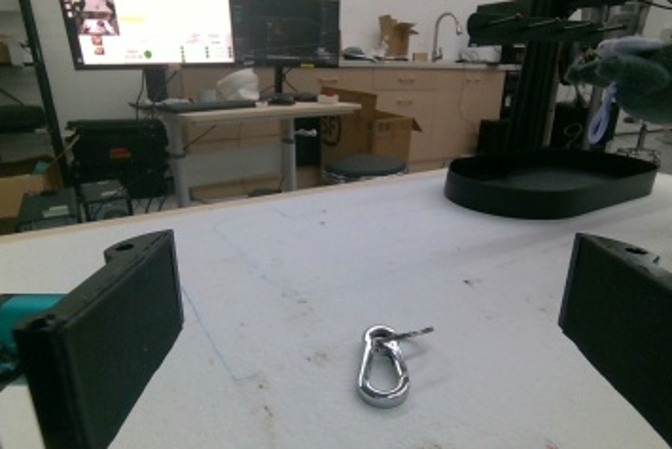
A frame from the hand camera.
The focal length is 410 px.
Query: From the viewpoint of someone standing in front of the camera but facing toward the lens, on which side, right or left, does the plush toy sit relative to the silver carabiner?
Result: left
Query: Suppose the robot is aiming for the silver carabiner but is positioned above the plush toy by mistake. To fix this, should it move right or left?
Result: left
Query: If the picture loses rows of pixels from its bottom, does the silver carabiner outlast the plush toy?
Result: no
